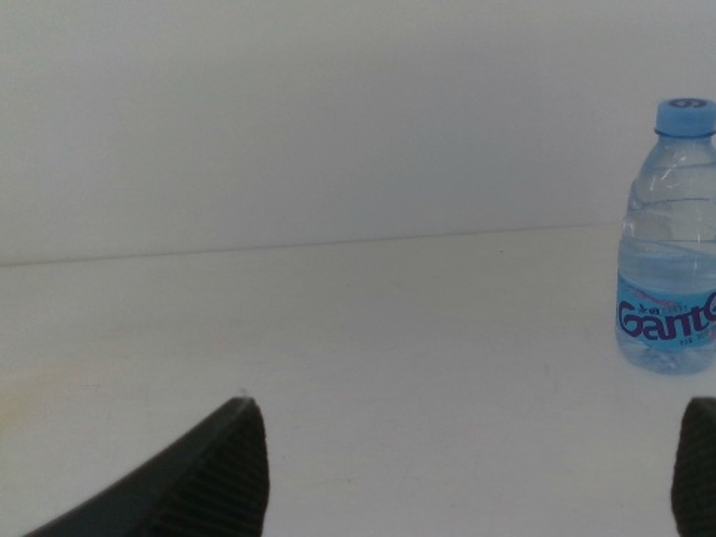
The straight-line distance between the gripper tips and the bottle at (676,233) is 296mm.
